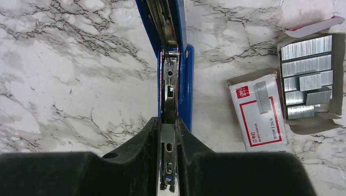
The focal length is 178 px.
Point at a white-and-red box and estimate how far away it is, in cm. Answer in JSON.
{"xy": [259, 110], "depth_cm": 15.1}
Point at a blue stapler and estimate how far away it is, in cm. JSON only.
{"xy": [185, 81], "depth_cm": 16.0}
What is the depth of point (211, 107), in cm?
17.6
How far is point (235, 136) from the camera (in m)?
0.181
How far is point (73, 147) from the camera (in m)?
0.237
